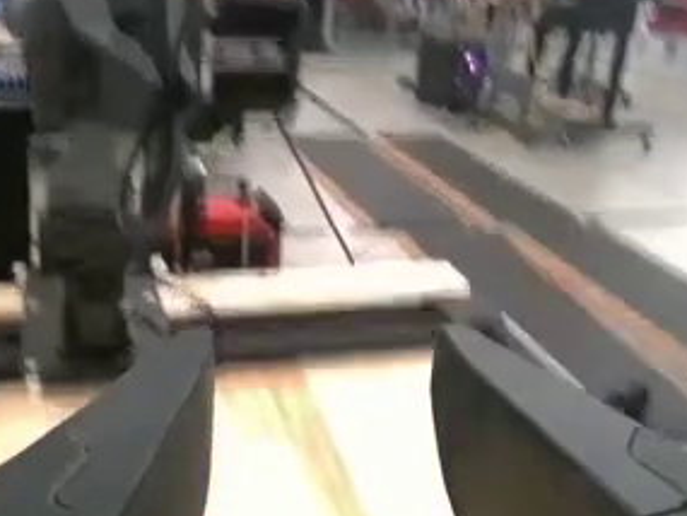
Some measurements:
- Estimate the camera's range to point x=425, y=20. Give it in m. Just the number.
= 5.241
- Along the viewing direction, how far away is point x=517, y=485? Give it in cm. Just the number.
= 8.6
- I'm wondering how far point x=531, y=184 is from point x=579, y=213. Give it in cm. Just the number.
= 41.3
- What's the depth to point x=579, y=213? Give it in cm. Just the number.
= 388.2
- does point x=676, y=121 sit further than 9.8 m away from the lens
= No
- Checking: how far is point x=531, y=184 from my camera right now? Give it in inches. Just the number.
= 166.5
